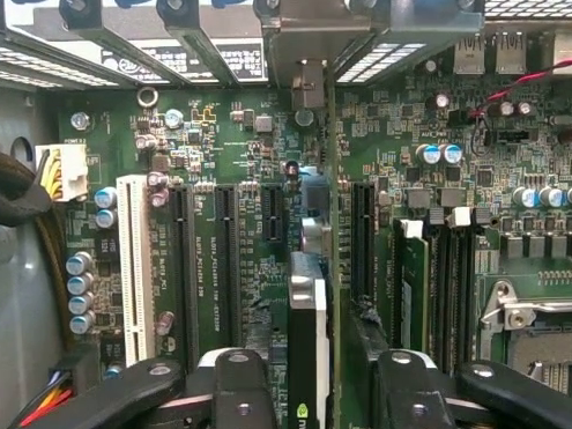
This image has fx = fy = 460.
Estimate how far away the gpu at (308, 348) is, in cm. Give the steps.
Physical size ~ 1.2 cm
Opposite edges: (288, 348), (328, 348)
Size in the image = 328 - 288 = 40 px
Distance from the camera = focal length * physical size / size in the image = 460 * 1.2 / 40 = 13.8 cm
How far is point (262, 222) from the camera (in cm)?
20.6
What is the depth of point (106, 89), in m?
0.20
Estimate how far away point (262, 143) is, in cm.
20.6
